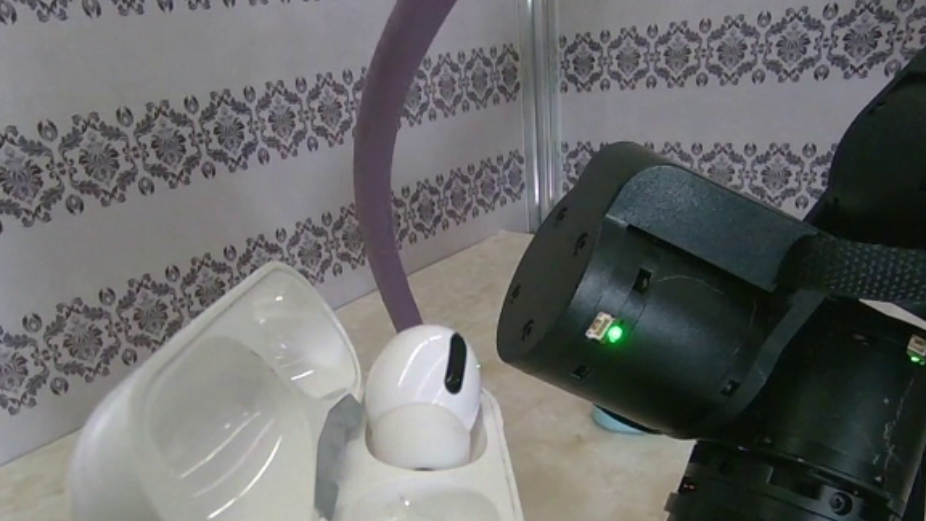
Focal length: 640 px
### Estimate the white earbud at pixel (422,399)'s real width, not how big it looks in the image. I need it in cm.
1.5cm wide.

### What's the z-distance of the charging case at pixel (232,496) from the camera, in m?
Close to 0.058m.

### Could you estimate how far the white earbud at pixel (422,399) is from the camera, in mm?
It's roughly 77mm from the lens.

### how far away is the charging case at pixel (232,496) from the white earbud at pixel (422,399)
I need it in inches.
Looks like 1.1in.

